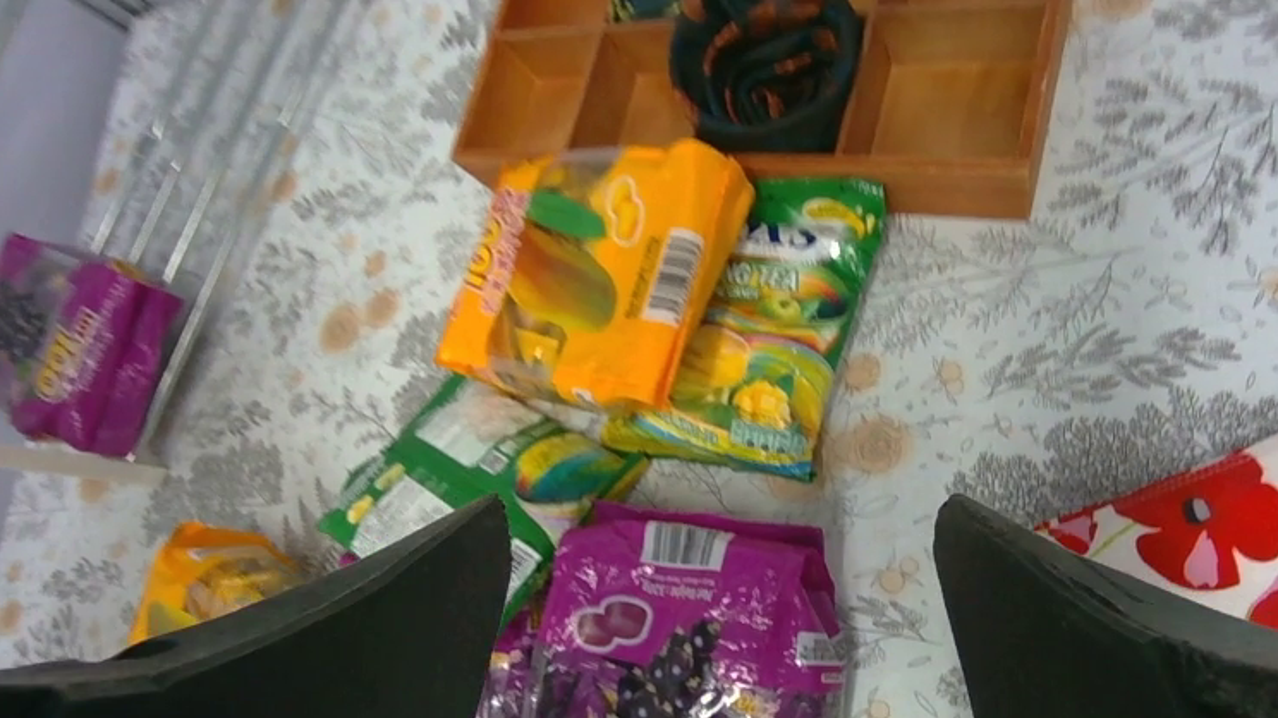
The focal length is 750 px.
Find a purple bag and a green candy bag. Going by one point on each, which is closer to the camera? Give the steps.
Purple bag: at (684, 696), depth ~ 31.7 cm
Green candy bag: at (741, 421), depth ~ 36.9 cm
Compare the depths: 31.7 < 36.9
Answer: purple bag
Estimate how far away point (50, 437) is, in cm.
53.6
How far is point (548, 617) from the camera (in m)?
0.35
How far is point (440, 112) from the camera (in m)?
0.55
